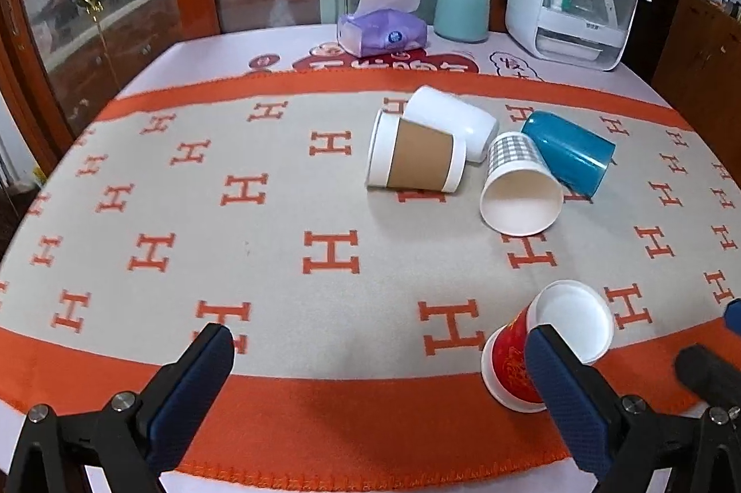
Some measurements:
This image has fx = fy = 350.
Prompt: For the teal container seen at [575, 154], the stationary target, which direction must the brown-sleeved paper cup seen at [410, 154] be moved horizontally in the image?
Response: right

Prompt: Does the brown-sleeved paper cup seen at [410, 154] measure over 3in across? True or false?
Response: False

